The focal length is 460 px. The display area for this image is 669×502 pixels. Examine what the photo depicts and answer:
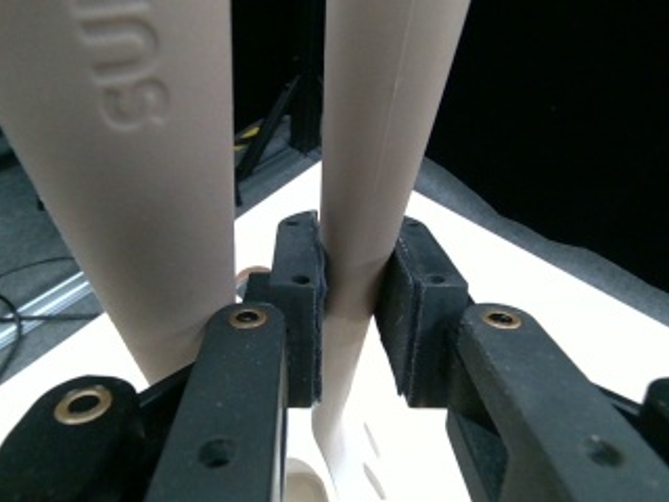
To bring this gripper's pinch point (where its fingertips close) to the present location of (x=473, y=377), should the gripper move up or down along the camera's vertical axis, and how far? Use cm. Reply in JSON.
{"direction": "down", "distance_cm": 1.8}

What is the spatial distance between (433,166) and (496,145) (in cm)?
33.1

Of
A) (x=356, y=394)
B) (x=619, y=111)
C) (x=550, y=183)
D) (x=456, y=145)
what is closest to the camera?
(x=356, y=394)

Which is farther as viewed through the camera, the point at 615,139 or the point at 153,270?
the point at 615,139

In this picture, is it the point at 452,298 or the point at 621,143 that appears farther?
the point at 621,143

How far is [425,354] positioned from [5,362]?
1.295 metres

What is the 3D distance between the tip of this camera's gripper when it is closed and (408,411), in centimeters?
32.9

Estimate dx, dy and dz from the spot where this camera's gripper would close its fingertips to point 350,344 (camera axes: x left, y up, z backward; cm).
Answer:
(0.2, -2.2, -0.6)

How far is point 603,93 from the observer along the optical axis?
3.760ft

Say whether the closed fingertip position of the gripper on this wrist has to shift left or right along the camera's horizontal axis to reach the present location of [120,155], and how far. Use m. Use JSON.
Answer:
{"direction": "left", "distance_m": 0.036}

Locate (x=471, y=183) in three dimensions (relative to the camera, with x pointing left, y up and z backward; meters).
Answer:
(-0.467, 0.232, -1.570)

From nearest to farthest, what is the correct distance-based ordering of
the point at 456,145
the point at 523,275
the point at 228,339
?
the point at 228,339
the point at 523,275
the point at 456,145

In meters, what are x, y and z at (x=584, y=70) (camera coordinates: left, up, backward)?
(-0.619, 0.449, -1.142)

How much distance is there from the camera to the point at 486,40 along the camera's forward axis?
1.248 m

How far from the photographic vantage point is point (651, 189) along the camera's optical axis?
121.6 centimetres

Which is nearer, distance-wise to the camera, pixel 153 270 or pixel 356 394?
pixel 153 270

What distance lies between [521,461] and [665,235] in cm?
149.7

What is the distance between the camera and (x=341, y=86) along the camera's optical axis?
0.068 m

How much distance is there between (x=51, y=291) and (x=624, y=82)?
1551 mm

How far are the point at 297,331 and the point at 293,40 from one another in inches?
62.16

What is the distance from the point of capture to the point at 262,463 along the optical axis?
4.9 cm

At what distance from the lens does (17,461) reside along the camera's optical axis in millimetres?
49

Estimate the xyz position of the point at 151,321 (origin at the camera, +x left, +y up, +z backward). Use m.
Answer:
(0.037, -0.014, -0.089)

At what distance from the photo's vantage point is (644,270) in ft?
4.494

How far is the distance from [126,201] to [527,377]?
63 millimetres

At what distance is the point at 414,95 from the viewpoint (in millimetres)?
67

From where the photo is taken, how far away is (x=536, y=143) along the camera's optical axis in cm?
133.3
